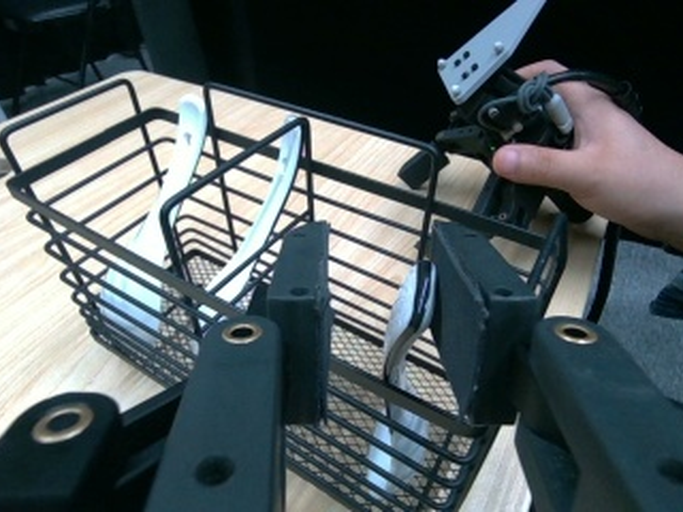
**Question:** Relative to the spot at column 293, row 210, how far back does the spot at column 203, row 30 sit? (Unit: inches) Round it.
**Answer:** Close to 42 inches.

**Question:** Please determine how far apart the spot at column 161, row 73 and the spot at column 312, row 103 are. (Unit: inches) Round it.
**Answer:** That's roughly 20 inches.

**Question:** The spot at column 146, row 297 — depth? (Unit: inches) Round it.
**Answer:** About 9 inches.

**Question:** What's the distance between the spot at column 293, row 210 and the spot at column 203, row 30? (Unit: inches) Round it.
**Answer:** Somewhere around 52 inches.

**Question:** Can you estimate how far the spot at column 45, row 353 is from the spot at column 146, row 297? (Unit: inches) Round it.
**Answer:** Just about 5 inches.

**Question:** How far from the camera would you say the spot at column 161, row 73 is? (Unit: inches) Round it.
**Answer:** I'd estimate 57 inches.

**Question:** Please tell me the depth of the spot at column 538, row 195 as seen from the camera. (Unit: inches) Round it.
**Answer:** Approximately 11 inches.

